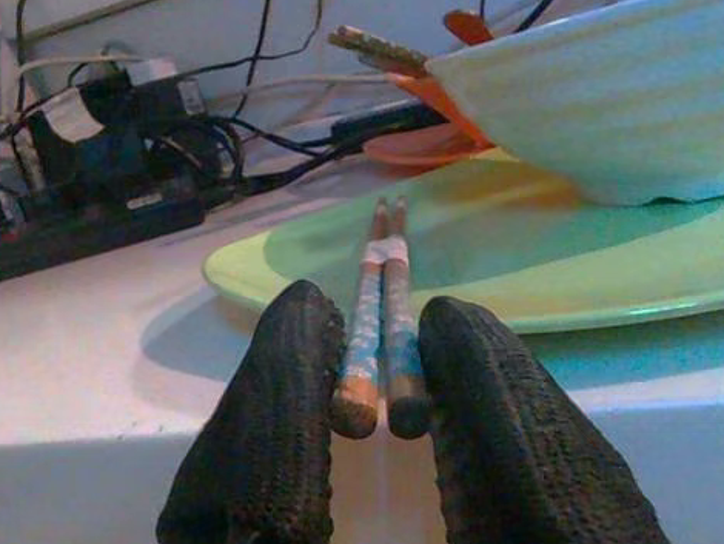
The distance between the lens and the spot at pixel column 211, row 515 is 61 millimetres.
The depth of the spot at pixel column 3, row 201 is 450 millimetres.
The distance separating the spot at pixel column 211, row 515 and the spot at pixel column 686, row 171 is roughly 184 millimetres.
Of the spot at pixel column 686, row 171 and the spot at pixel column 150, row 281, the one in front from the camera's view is the spot at pixel column 686, row 171.
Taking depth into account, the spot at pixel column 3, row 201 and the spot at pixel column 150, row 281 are 230 millimetres apart.
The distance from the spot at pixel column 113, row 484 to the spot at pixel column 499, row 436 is 131 millimetres.
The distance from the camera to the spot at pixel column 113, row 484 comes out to 162 millimetres.
